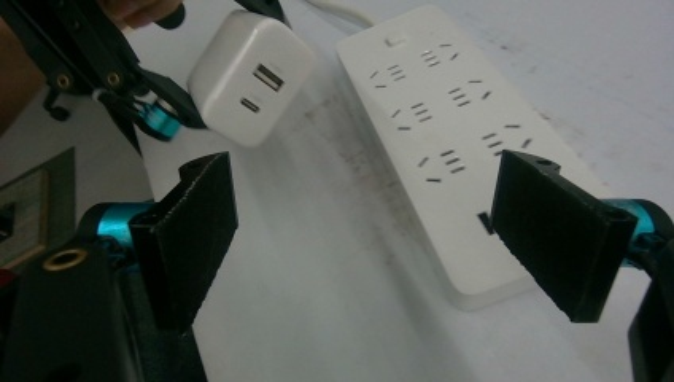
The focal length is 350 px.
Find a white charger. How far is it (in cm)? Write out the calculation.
Pixel: (251, 70)
Endpoints: (213, 129), (282, 23)
Size in pixels = √((282 - 213)² + (129 - 23)²) = 126 px
Physical size ≈ 5.3 cm
Distance = focal length × physical size / size in pixels = 350 × 5.3 / 126 = 14.7 cm
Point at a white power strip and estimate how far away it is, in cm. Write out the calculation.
Pixel: (450, 115)
Endpoints: (401, 180), (540, 116)
Size in pixels = √((540 - 401)² + (180 - 116)²) = 153 px
Physical size ≈ 8.4 cm
Distance = focal length × physical size / size in pixels = 350 × 8.4 / 153 = 19.2 cm
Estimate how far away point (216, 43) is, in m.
0.16
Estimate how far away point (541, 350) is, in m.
0.16
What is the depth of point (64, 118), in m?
1.64
